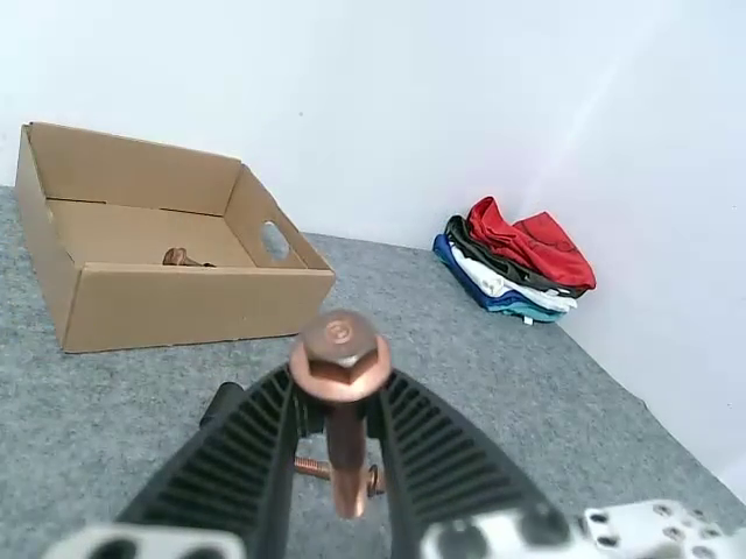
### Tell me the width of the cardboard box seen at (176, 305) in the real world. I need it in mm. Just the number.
203

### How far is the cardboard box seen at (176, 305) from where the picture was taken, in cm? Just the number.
35.0

